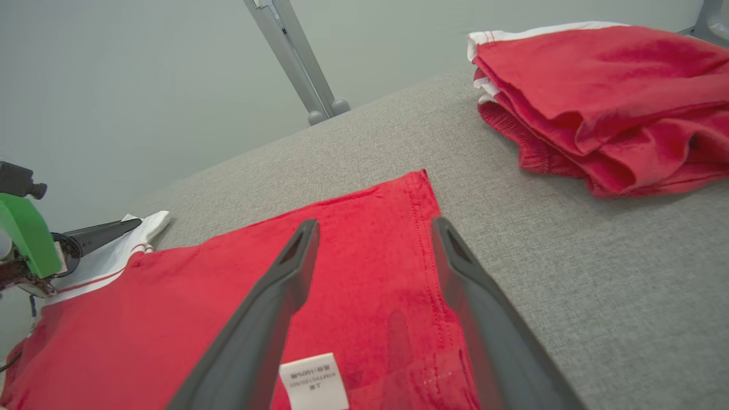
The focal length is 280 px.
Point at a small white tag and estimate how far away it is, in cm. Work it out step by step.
Pixel: (310, 374)
Opposite edges: (287, 393), (342, 380)
Size in pixels = sqrt((342 - 287)^2 + (393 - 380)^2) = 57 px
True size: about 2.6 cm
Distance = focal length * true size / size in pixels = 280 * 2.6 / 57 = 12.8 cm
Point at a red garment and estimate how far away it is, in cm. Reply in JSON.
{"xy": [115, 346], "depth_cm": 21.1}
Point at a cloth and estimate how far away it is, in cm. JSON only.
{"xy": [590, 87], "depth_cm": 18.0}
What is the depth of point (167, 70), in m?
0.536
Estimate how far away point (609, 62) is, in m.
0.201
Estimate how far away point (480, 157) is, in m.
0.217
